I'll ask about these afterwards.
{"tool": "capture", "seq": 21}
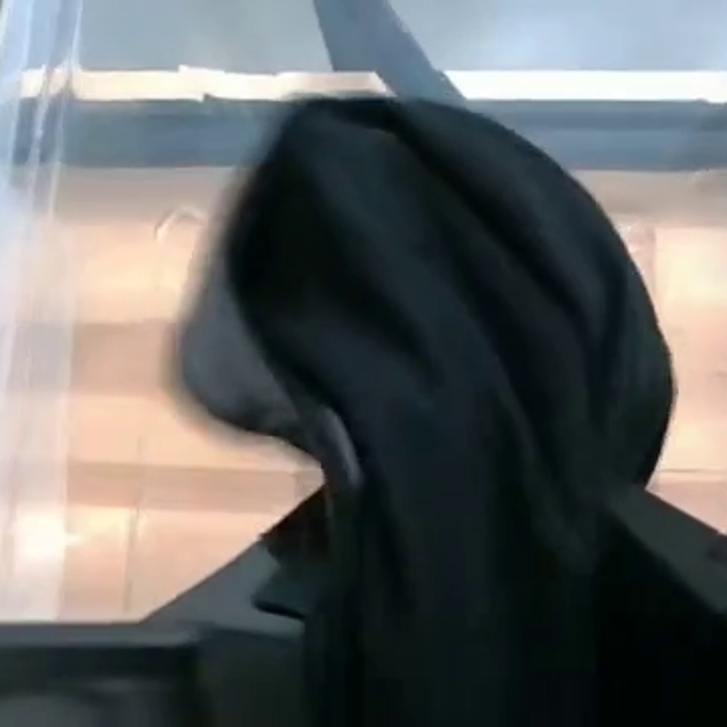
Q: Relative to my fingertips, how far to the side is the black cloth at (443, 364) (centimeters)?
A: left by 0.6
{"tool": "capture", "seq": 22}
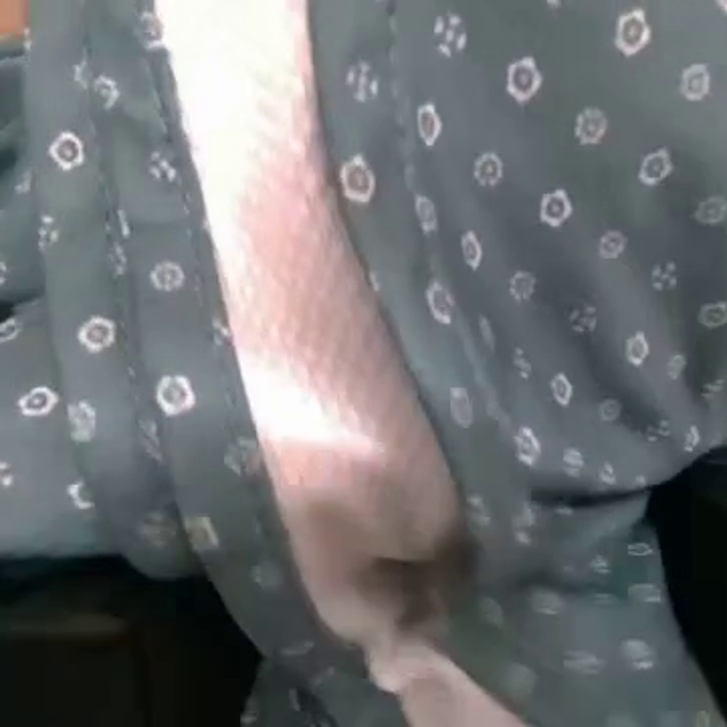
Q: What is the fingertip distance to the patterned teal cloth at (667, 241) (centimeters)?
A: 5.1
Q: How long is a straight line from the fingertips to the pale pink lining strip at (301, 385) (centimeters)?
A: 4.8
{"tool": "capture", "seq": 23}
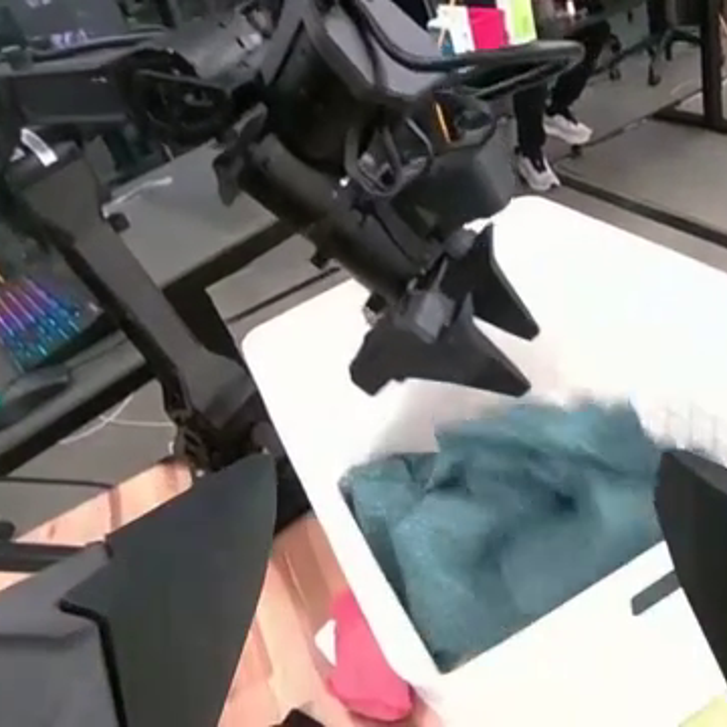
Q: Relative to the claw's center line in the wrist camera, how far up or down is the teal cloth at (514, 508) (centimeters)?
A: down by 23.1
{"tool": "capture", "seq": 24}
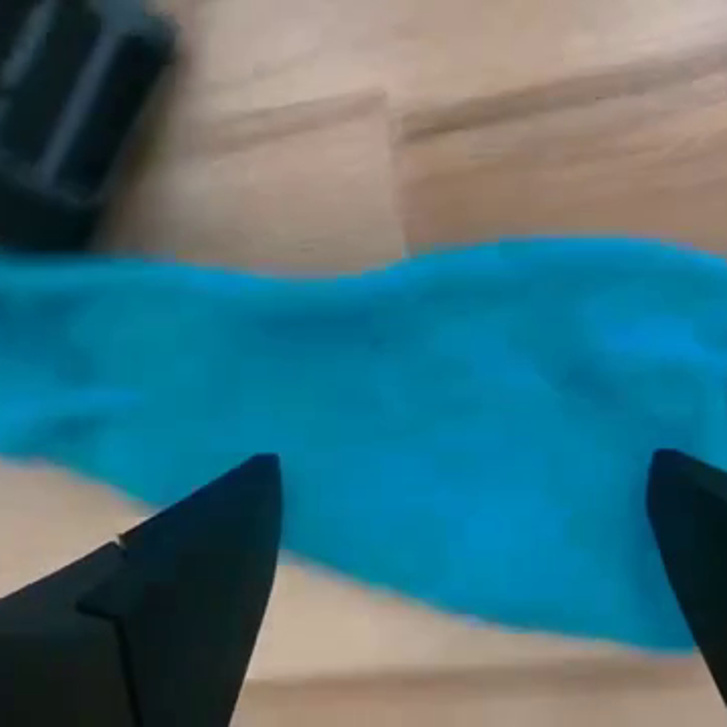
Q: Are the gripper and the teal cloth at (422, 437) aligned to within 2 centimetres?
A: Yes.
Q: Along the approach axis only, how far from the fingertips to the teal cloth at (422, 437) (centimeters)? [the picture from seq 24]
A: 1.1
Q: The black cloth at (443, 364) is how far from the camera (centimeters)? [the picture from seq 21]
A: 8.8
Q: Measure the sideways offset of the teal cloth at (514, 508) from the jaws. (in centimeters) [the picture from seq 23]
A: right by 6.9
